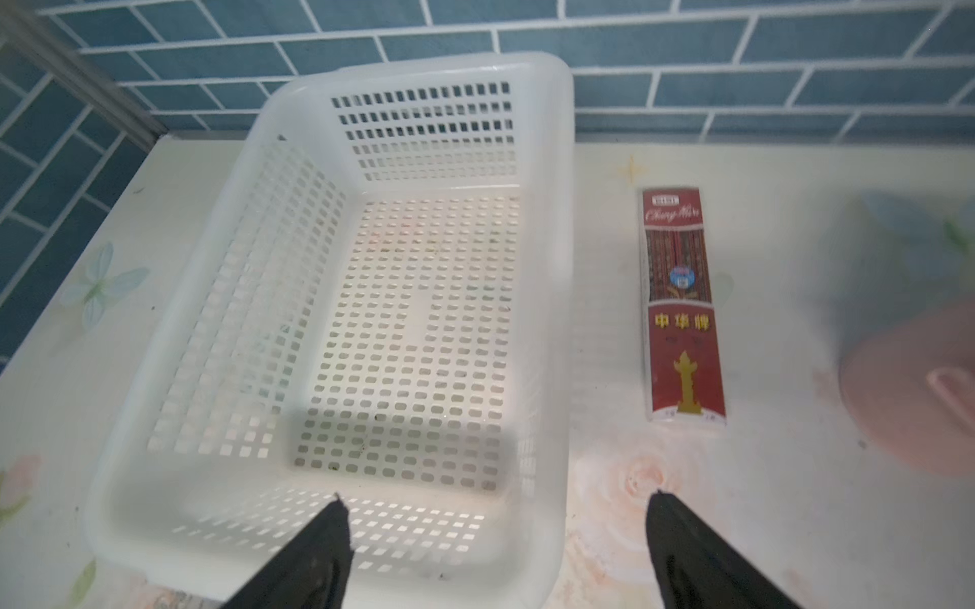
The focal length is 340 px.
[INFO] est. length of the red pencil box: 19.2 cm
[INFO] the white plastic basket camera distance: 32.7 cm
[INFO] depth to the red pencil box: 24.8 cm
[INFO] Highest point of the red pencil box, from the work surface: 1.9 cm
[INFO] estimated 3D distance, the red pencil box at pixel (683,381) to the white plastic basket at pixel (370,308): 27.0 cm
